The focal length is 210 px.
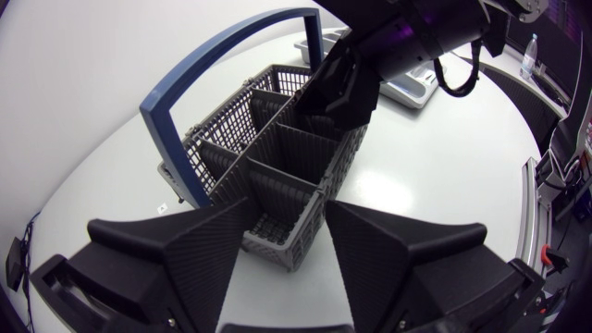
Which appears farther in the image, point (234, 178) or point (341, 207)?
point (234, 178)

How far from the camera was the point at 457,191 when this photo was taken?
24.2 centimetres

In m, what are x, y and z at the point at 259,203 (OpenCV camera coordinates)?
(-0.032, 0.060, 0.234)

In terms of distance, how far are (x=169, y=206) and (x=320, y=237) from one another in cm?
23.0

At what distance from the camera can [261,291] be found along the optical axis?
0.649ft

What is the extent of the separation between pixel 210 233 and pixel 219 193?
4.58 inches

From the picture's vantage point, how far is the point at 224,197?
0.602 feet

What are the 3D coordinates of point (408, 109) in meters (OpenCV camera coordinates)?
(0.249, -0.085, 0.374)

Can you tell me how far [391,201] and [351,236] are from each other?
0.22 metres

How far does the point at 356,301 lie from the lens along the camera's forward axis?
0.06 m

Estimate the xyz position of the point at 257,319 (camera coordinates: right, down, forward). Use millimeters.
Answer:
(-33, 186, 175)

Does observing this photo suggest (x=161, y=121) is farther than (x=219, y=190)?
No

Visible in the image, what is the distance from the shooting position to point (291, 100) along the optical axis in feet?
0.76

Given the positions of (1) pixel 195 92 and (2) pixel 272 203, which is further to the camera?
(1) pixel 195 92

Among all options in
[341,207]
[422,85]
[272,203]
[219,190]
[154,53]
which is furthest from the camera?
[154,53]

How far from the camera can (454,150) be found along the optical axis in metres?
0.29

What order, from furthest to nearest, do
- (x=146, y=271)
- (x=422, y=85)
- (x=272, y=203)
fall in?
(x=422, y=85) → (x=272, y=203) → (x=146, y=271)

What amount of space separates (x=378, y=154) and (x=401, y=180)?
2.26 inches

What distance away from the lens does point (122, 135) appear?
436 millimetres

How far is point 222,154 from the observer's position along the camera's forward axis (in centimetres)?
21.3

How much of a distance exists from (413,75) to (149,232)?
56.5 centimetres

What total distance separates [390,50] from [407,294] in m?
0.14

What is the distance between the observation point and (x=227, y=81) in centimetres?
52.1
